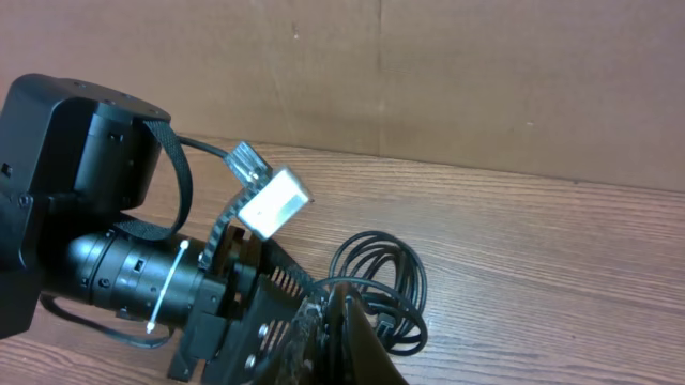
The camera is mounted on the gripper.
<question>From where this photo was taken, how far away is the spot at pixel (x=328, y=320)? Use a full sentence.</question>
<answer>The spot at pixel (x=328, y=320) has a depth from the camera of 3.1 inches.</answer>
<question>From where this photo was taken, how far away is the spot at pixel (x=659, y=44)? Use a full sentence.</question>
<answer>The spot at pixel (x=659, y=44) has a depth from the camera of 12.6 inches.</answer>
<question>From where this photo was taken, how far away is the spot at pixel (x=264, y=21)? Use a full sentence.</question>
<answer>The spot at pixel (x=264, y=21) has a depth from the camera of 15.6 inches.</answer>
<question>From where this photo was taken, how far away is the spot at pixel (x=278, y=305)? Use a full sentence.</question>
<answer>The spot at pixel (x=278, y=305) has a depth from the camera of 7.8 inches.</answer>
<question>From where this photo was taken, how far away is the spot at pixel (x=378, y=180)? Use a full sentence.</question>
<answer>The spot at pixel (x=378, y=180) has a depth from the camera of 21.8 inches.</answer>
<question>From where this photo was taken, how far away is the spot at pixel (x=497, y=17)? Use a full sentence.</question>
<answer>The spot at pixel (x=497, y=17) has a depth from the camera of 13.1 inches.</answer>
